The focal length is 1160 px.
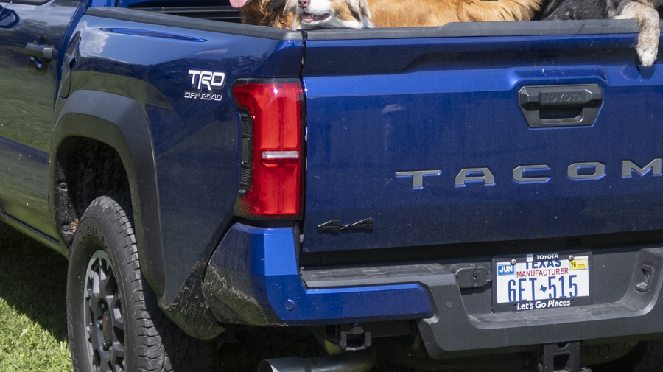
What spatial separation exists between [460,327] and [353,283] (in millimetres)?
381

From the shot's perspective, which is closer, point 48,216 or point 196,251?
point 196,251

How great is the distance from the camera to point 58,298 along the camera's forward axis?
639 centimetres

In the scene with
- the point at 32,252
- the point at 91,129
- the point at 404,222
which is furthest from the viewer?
the point at 32,252

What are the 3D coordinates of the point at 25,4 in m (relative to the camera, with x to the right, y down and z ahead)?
(-1.37, -0.81, 5.18)

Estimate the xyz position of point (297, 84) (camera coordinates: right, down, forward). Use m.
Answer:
(-0.10, -0.30, 3.41)

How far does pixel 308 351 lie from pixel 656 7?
1.84 meters

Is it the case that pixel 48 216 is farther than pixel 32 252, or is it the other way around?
pixel 32 252

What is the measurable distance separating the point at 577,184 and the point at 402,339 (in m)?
0.76

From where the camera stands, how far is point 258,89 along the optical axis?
3.41 meters

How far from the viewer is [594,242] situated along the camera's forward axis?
3.90 meters

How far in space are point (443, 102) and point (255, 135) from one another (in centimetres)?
59

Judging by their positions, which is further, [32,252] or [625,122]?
[32,252]

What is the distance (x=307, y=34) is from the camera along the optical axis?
3.39 m

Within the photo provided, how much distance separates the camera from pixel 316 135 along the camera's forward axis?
3412 millimetres

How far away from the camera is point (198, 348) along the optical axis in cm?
422

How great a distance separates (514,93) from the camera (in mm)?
3609

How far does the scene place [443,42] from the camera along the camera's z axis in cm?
355

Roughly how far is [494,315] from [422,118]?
698mm

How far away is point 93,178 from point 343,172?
172 cm

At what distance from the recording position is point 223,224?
358cm

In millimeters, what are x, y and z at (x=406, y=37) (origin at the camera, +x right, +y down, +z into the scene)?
(224, -444, 3485)

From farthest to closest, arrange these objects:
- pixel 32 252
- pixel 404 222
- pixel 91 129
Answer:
pixel 32 252 > pixel 91 129 > pixel 404 222
